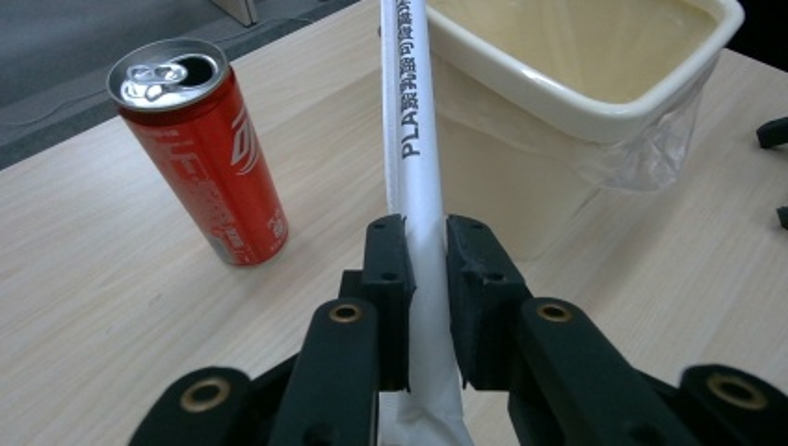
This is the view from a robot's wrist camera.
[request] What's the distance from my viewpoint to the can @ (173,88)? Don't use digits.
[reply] eighteen centimetres
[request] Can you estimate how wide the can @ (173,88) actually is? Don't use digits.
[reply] five centimetres
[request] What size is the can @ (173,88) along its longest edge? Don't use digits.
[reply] fifteen centimetres
